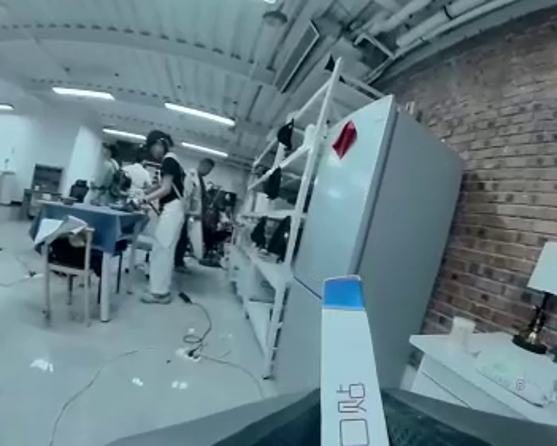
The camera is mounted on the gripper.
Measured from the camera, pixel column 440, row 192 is 38.3 inches away.
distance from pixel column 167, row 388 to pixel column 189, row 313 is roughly 43.8 inches
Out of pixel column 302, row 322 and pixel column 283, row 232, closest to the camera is pixel column 302, row 322.
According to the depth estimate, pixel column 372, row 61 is 82.3 inches from the camera.
